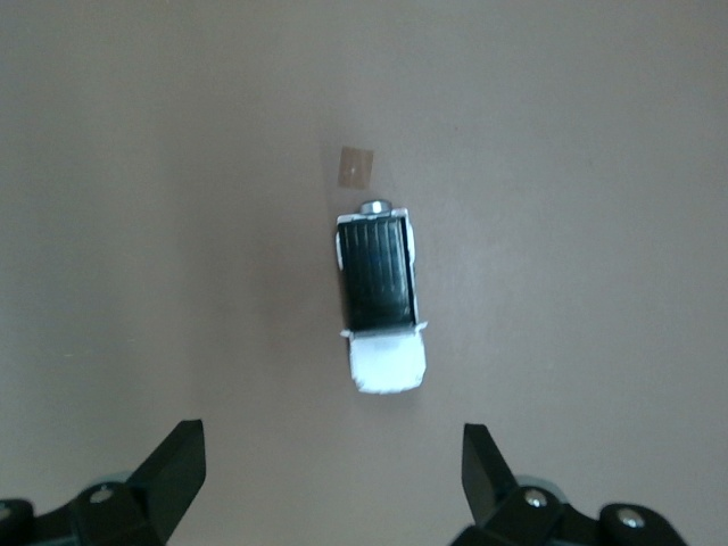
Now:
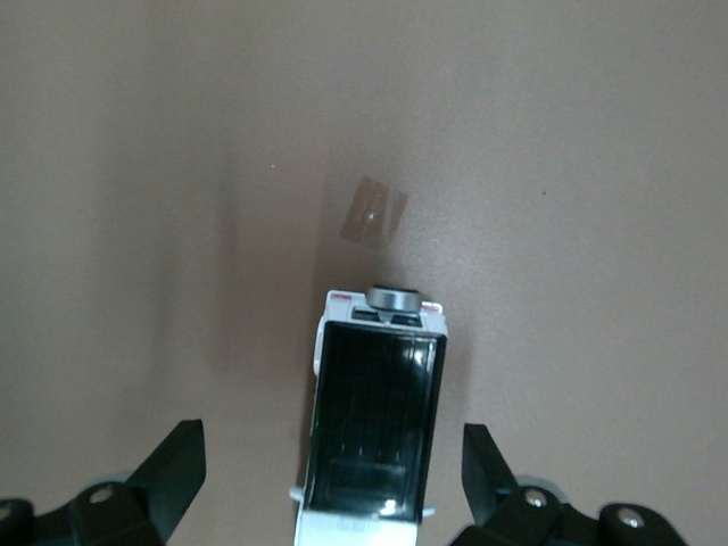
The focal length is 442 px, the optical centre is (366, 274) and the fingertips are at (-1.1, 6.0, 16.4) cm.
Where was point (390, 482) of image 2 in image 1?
[394, 301]
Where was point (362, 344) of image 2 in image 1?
[360, 232]
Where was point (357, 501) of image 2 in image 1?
[379, 316]
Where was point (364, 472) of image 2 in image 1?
[378, 300]
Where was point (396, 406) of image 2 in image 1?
[387, 265]
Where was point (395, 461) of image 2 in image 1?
[392, 289]
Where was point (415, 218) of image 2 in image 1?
[381, 165]
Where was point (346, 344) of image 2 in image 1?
[351, 234]
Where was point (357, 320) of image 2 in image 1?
[355, 219]
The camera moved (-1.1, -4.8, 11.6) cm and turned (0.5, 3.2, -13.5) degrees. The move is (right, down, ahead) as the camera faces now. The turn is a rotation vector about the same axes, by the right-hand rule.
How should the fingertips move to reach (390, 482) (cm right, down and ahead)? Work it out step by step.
In image 1: (394, 301)
Lens distortion: small
Corrected for the turn = (394, 301) rotated by (-0.5, -3.2, 13.5) degrees = (362, 308)
Disparity in y = 308 - 482 = -174 px
Pixels from centre = 308 - 274 = 34 px
Depth = (focal length * move down - pixels from centre * move ahead) / disparity = (442 * (-4.8) - 34 * 11.6) / (-174) = (-2121.6 - 394.4) / (-174) = -2516 / (-174) = 14.5 cm
Right of the camera = (x - centre x) * depth / focal length = (390 - 366) * 14.5 / 442 = 0.8 cm
Down from the camera = (y - centre y) * depth / focal length = (482 - 274) * 14.5 / 442 = 6.8 cm
From the fingertips = (right, down, depth) - fingertips = (0.8, 6.8, 14.5) - (-1.1, 6.0, 16.4) = (1.9, 0.8, -1.9) cm
Would closing now pinch that exact spot? yes
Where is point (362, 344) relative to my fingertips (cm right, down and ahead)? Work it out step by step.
In image 1: (360, 232)
Lens distortion: small
Corrected for the turn = (360, 232) rotated by (-0.5, -3.2, 13.5) degrees = (345, 233)
Disparity in y = 233 - 344 = -111 px
Pixels from centre = 233 - 274 = -41 px
Depth = (focal length * move down - pixels from centre * move ahead) / disparity = (442 * (-4.8) - (-41) * 11.6) / (-111) = (-2121.6 - (-475.6)) / (-111) = -1646 / (-111) = 14.8 cm
Right of the camera = (x - centre x) * depth / focal length = (362 - 366) * 14.8 / 442 = -0.1 cm
Down from the camera = (y - centre y) * depth / focal length = (344 - 274) * 14.8 / 442 = 2.3 cm
From the fingertips = (right, down, depth) - fingertips = (-0.1, 2.3, 14.8) - (-1.1, 6.0, 16.4) = (1.0, -3.7, -1.6) cm
Would closing now pinch that exact spot? no
